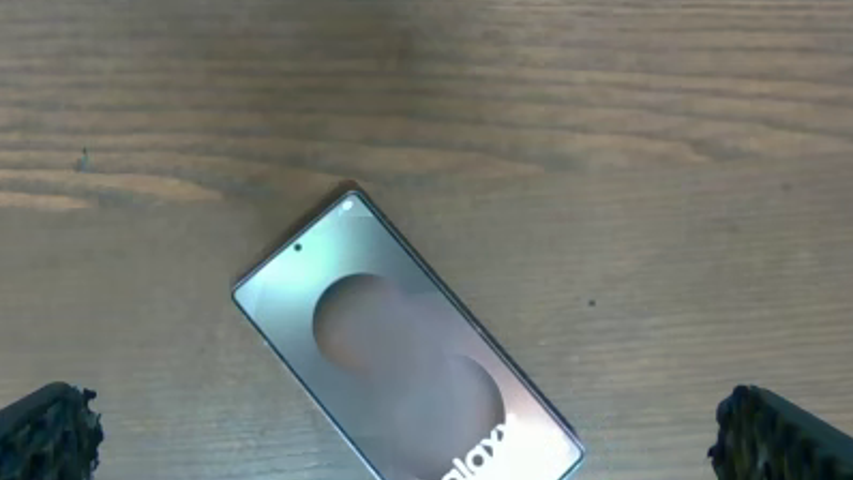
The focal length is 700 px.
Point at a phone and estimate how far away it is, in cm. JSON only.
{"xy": [466, 446], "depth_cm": 30.9}
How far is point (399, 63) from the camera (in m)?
0.36
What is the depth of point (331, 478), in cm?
30.8
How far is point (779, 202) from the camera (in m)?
0.36
